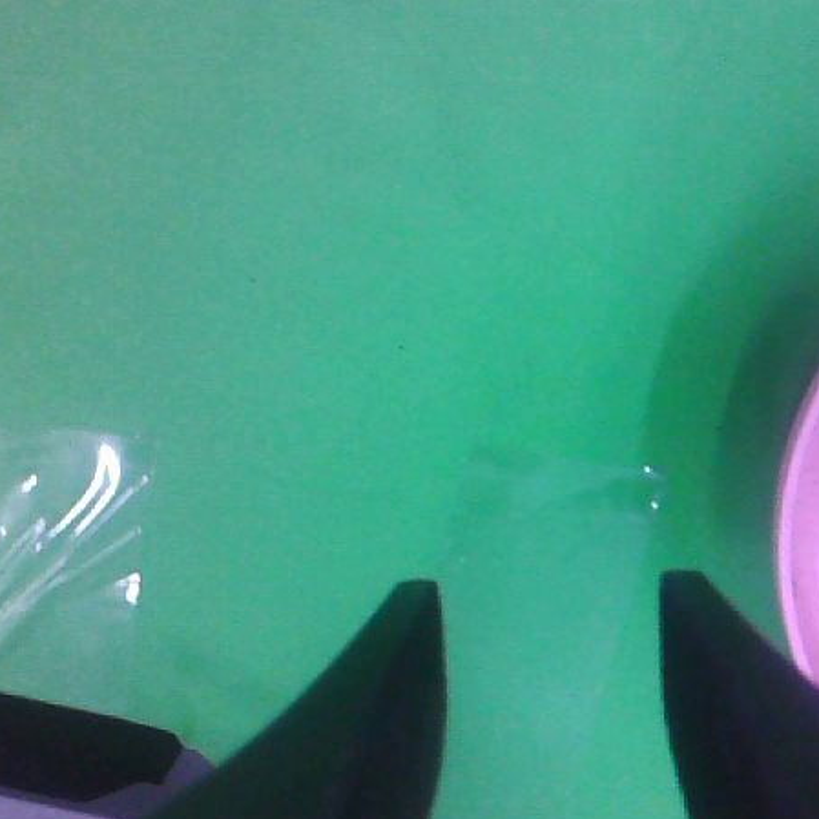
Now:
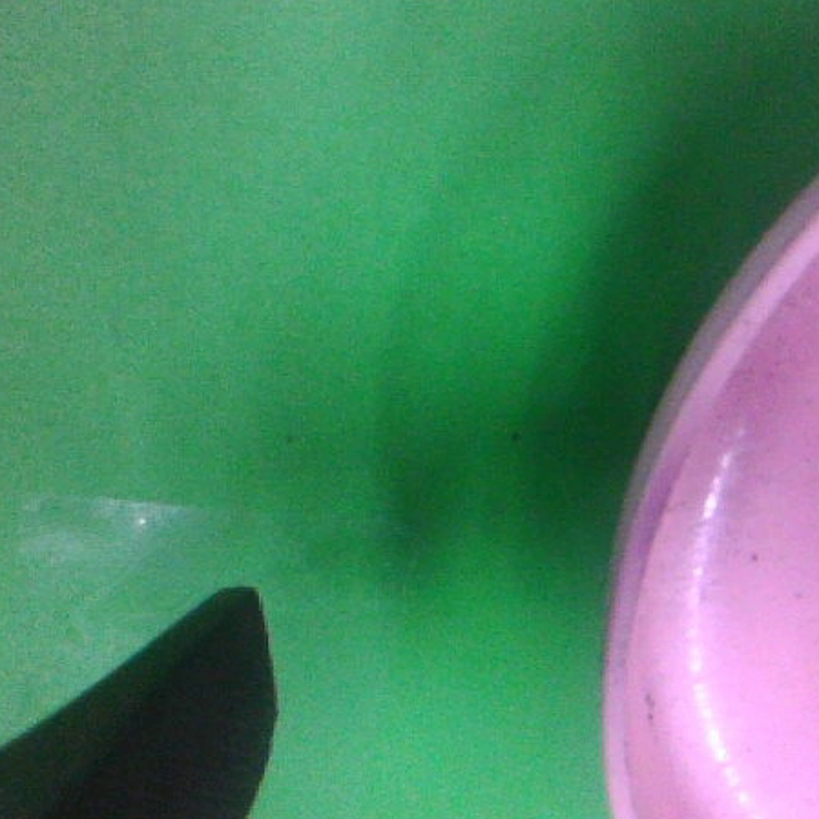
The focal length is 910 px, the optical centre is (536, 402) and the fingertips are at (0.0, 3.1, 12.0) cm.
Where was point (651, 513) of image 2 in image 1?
[796, 468]
